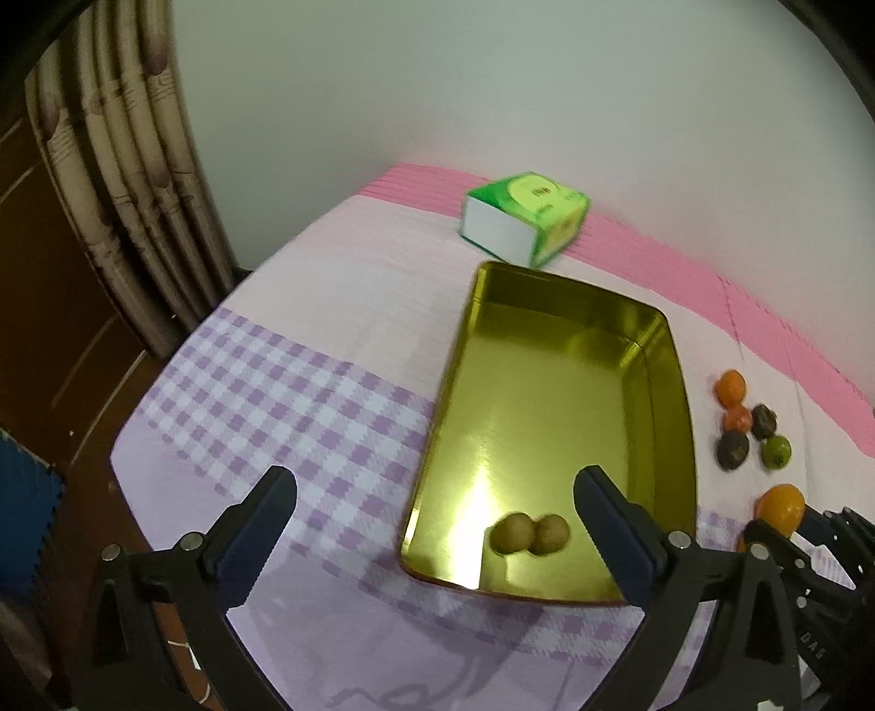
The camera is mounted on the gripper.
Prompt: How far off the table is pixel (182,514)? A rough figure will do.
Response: about 0 inches

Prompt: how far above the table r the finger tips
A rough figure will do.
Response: about 3 inches

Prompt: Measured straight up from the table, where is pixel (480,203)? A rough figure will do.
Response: about 2 inches

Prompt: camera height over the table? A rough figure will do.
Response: about 8 inches

